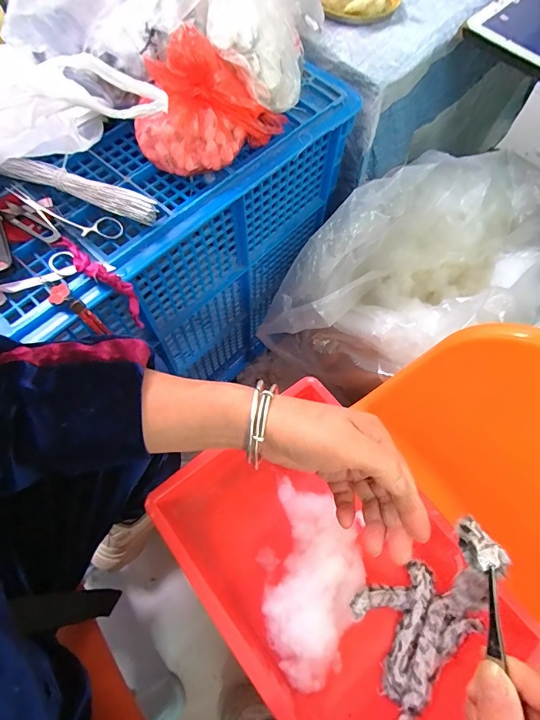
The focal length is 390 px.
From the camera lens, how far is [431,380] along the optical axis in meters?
0.419

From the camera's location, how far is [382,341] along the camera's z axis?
610 mm

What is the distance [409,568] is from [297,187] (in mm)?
533

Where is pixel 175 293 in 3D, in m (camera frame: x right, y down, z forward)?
(-0.126, -0.089, 0.517)

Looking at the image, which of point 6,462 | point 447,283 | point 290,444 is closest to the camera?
point 290,444

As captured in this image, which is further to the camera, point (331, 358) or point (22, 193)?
point (331, 358)

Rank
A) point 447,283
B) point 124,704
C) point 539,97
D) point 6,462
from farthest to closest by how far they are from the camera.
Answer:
point 539,97, point 447,283, point 124,704, point 6,462

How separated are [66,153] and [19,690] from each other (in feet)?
1.684

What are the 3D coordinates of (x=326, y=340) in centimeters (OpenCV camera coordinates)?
(9.2, -3.1, 63.0)

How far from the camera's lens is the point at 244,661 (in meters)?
0.350

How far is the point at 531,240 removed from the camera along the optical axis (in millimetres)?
676

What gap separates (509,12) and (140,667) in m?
1.211

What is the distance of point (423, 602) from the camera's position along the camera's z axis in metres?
0.451

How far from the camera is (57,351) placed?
302 millimetres

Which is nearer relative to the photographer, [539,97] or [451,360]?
[451,360]

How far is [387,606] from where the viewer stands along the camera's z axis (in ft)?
1.460

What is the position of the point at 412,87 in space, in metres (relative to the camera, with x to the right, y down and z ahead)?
(0.214, -0.408, 0.580)

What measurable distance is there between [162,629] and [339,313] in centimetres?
66.6

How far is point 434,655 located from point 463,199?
647 mm

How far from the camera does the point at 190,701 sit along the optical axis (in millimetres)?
667

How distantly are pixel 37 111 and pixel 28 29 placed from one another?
0.435 ft

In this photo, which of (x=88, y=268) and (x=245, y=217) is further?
(x=245, y=217)

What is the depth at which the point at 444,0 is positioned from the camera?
2.042ft
